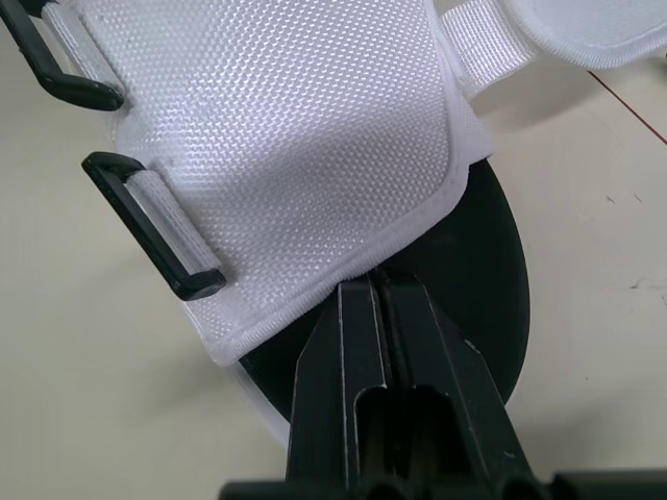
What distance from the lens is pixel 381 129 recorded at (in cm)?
9.7

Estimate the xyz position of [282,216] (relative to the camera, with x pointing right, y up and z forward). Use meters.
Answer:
(-0.012, 0.008, 0.092)

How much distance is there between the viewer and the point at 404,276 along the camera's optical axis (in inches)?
3.55

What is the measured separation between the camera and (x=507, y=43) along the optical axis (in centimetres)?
12.8

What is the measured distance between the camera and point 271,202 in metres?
0.092

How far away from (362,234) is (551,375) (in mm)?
65

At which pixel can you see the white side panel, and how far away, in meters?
(282,147), 0.092 meters

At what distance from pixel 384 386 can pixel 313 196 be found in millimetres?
48

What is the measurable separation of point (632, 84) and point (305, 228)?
0.142m

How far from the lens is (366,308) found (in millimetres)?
78

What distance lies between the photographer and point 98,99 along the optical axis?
86 millimetres

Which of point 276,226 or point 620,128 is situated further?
point 620,128

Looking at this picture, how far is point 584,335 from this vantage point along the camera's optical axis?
11.2 cm

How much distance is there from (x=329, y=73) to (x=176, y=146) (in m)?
0.039

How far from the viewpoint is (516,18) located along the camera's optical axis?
0.127 metres

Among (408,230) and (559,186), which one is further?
(559,186)

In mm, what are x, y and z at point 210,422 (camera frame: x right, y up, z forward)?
(-32, -43, 102)
